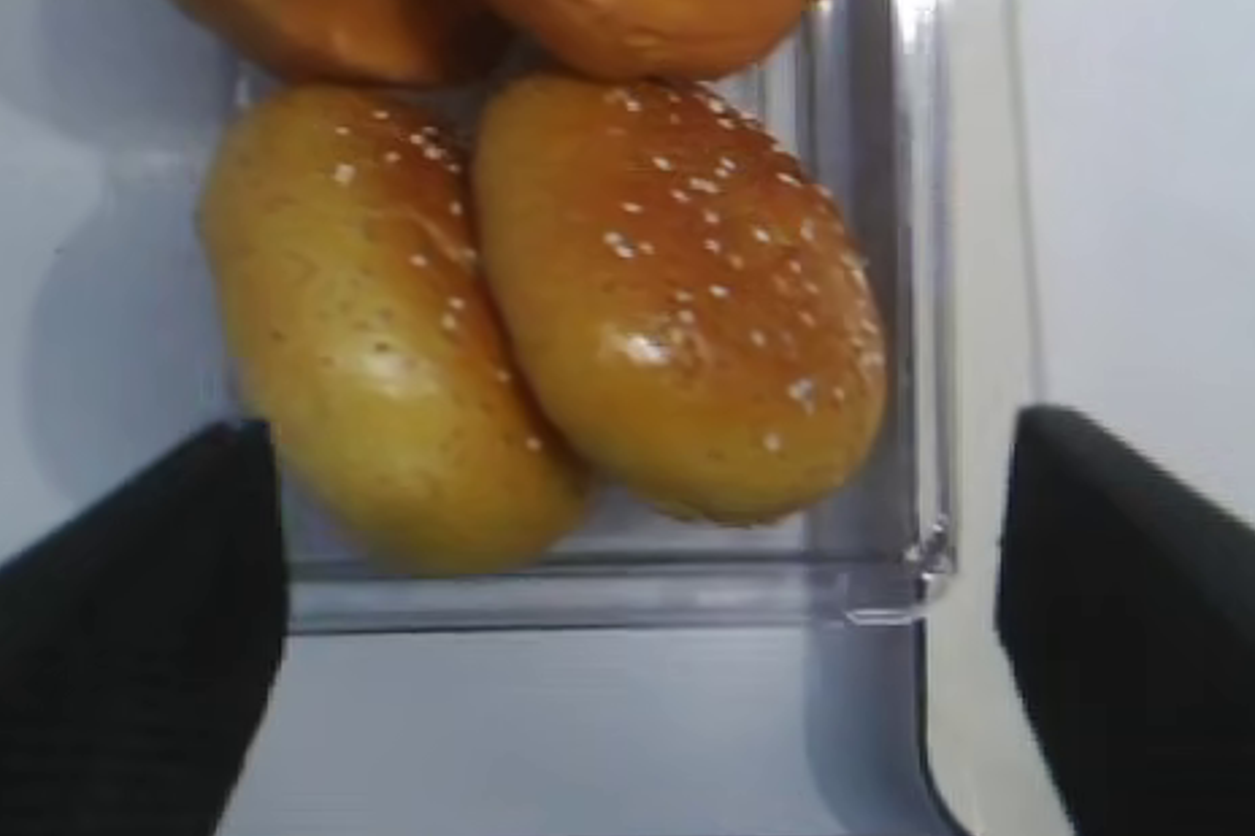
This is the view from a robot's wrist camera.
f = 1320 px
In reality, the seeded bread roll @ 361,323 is 4.0 cm wide.
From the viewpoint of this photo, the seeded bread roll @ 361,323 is 20.1 cm away.
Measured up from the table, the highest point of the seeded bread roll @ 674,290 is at 8.5 cm.
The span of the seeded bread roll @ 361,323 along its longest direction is 8.5 cm.
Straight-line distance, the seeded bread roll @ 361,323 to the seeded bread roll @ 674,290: 4.9 cm.
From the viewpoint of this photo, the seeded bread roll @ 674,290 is 21.2 cm away.
